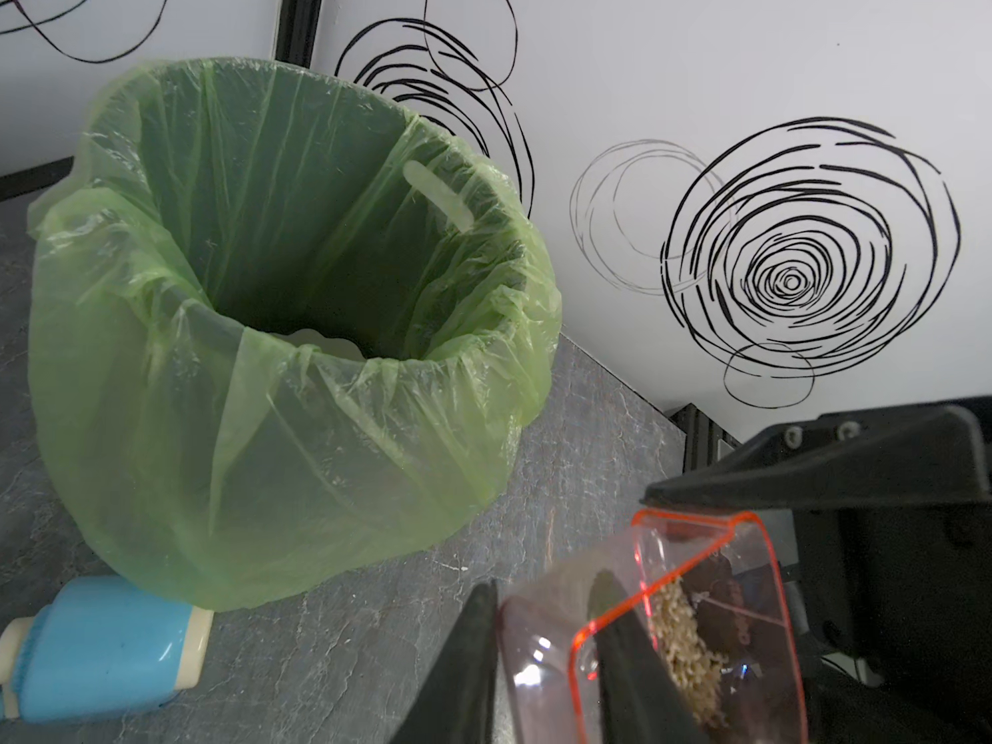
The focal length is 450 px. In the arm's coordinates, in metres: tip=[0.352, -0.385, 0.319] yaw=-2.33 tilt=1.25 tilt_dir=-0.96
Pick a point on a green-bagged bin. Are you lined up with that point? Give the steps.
Green-bagged bin: pixel (262, 204)
Where the gripper would land if it went straight down: (306, 719)
Error right in the image ≈ -0.130 m
Error up in the image ≈ 0.233 m
Image right, in the arm's axes = (cos(yaw), sin(yaw)) = (cos(-2.33), sin(-2.33)) = (-0.688, -0.725)
Image up, in the arm's axes = (-sin(yaw), cos(yaw)) = (0.725, -0.688)
Move = error right × image right + error up × image up = -0.130 × (-0.688, -0.725) + 0.233 × (0.725, -0.688) = (0.258, -0.066) m
Goal = tip + move = (0.352, -0.385) + (0.258, -0.066) = (0.610, -0.451) m
Length of the move = √(0.258² + (-0.066)²) = 0.266 m
Lined up (within 0.02 m)? 0.266 ≥ 0.02, so no
